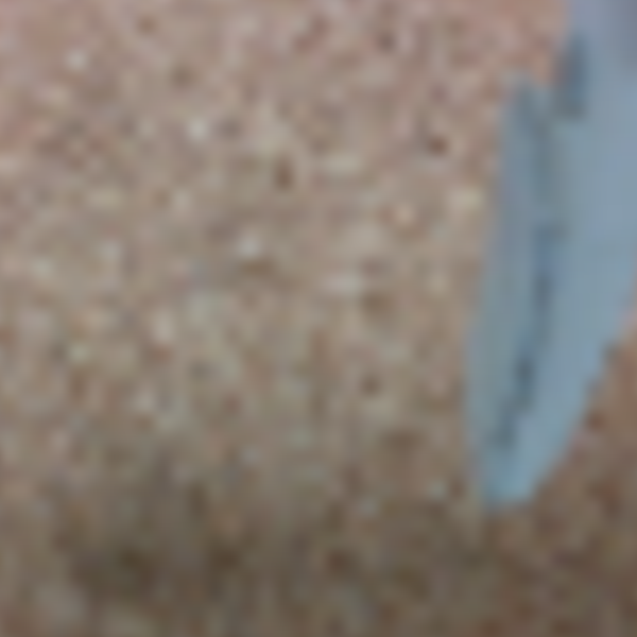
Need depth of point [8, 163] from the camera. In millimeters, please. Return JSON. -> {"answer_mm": 258}
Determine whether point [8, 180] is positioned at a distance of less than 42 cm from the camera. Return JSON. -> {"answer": true}
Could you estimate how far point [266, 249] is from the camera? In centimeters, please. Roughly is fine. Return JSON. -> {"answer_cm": 24}
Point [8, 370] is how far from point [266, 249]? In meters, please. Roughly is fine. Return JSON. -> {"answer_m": 0.04}
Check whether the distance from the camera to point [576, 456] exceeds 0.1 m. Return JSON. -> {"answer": true}
